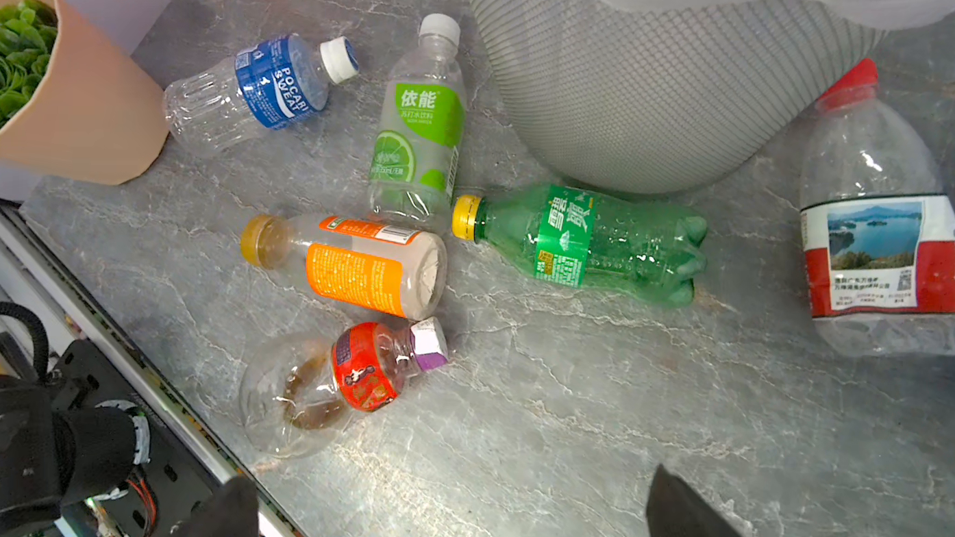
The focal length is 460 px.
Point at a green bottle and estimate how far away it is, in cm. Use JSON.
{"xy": [591, 241], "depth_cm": 28.4}
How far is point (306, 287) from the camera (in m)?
0.383
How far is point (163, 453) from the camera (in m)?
0.372
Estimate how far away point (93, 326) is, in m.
0.422
